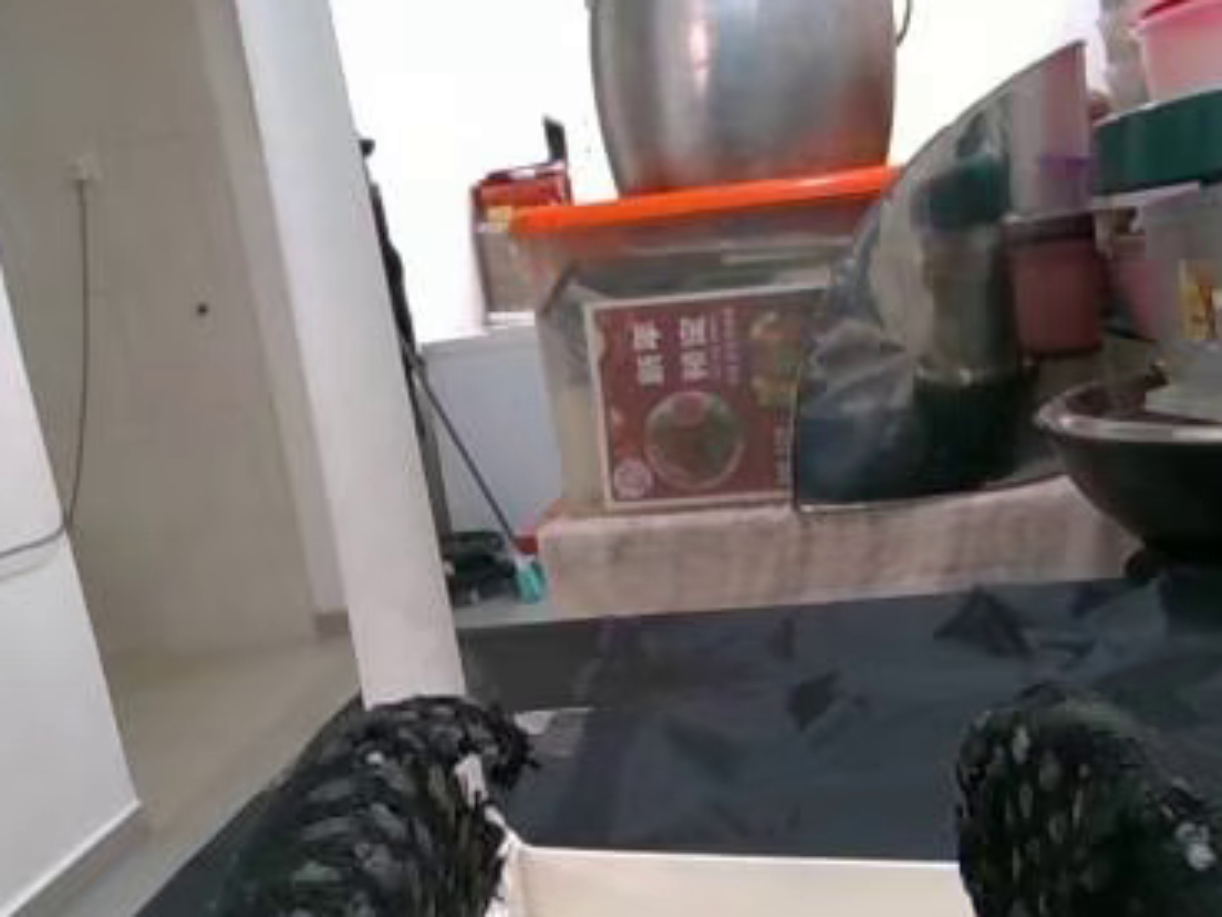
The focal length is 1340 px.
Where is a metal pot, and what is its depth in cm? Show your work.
Position in the image: (742, 11)
Opposite edges: (592, 58), (895, 23)
Span in the image = √((895 − 592)² + (58 − 23)²) = 305 px
True span ≈ 25.3 cm
Distance from the camera = focal length × true span ÷ span in the image = 1340 × 25.3 ÷ 305 = 111.2 cm
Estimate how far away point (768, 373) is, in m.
1.091
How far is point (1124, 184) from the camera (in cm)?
80.9
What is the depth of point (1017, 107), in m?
1.047
